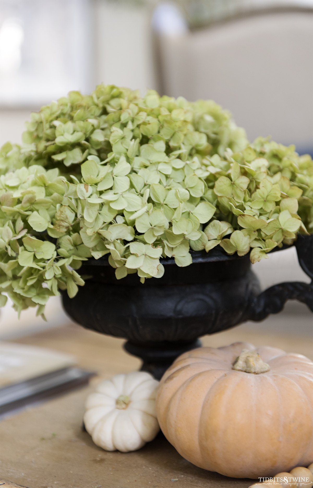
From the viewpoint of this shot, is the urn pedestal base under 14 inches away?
no
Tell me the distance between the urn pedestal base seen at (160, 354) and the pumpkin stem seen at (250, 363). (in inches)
6 inches
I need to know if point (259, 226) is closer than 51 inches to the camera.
yes
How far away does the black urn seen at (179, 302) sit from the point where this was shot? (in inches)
29 inches
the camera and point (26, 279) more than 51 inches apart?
no
